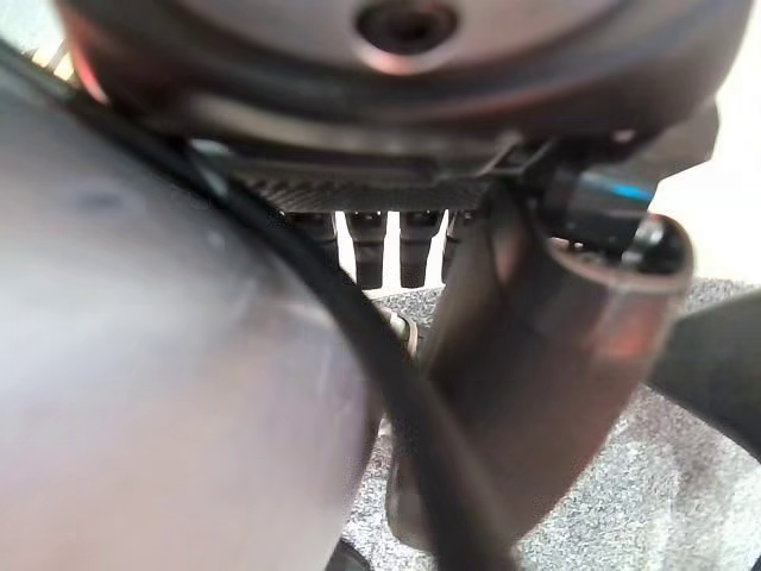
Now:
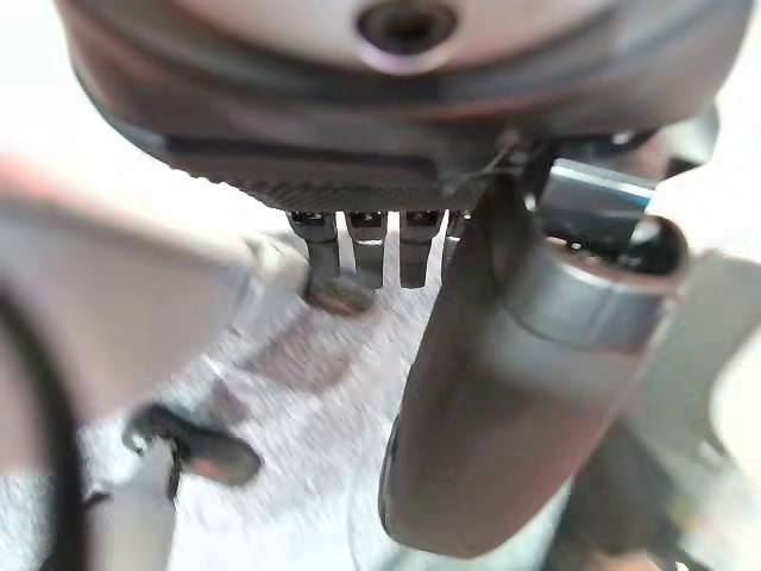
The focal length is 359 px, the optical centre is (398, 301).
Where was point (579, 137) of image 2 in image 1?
on the gripper
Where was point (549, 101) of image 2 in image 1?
on the gripper
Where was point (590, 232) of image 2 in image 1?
on the gripper
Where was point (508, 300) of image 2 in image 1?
on the gripper
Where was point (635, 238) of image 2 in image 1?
on the gripper
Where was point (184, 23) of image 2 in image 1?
on the gripper
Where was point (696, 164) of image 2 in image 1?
on the gripper
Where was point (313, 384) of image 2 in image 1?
hidden
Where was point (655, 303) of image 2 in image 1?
on the gripper
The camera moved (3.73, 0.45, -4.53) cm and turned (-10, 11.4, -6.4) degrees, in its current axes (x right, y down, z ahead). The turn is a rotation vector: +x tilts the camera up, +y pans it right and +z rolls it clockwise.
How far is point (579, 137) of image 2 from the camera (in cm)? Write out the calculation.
Same point in image 1: it moves with the camera, so can't triangulate
Depth by eye ≈ 5.2 cm
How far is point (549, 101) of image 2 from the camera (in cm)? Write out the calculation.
Same point in image 1: it moves with the camera, so can't triangulate
Depth by eye ≈ 4.6 cm
